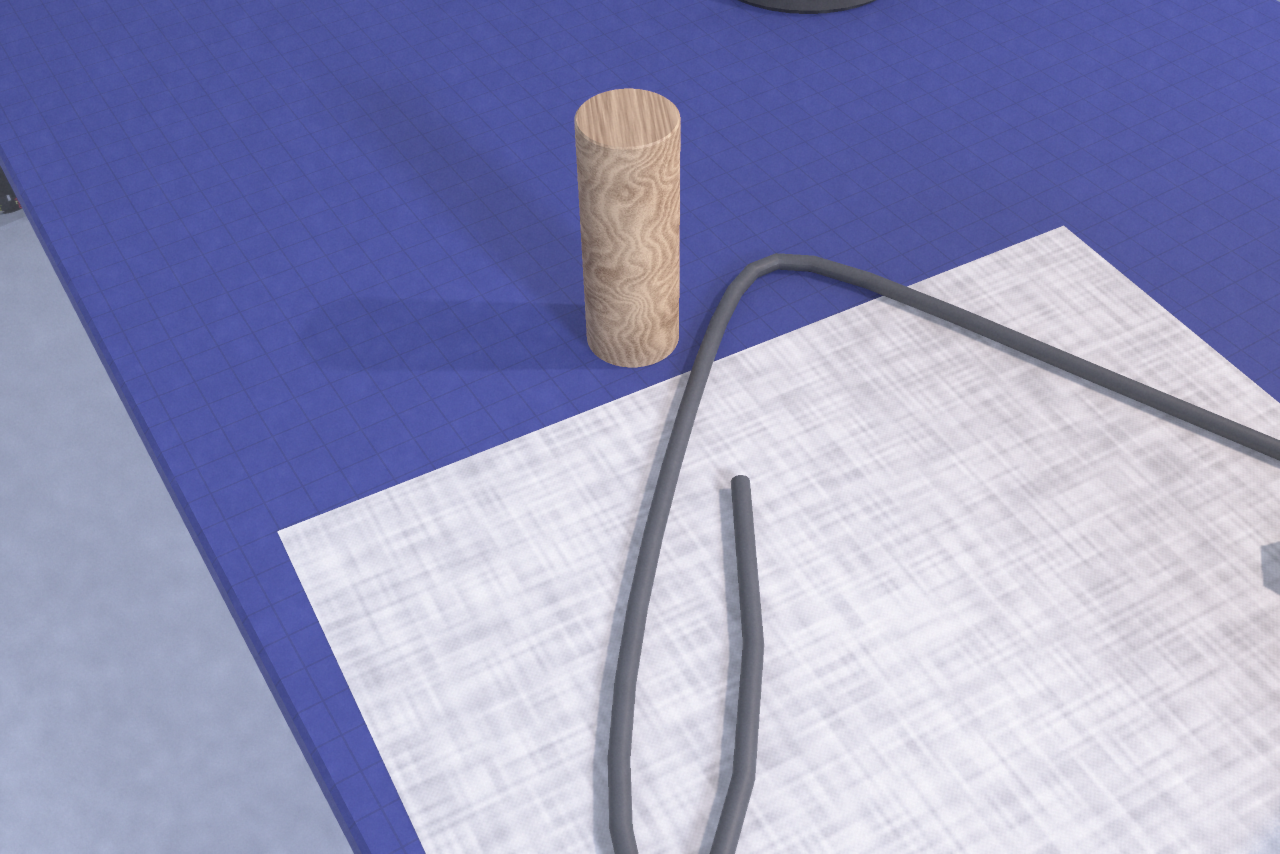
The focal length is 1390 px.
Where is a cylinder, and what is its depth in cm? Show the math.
Location: (629, 224)
Endpoints: (627, 89), (627, 366)
Size in the image = 366 - 89 = 277 px
True size: about 9.4 cm
Distance from the camera = focal length * true size / size in the image = 1390 * 9.4 / 277 = 47.2 cm
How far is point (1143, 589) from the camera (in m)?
0.406
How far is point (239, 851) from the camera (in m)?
1.247
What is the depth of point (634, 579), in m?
0.405
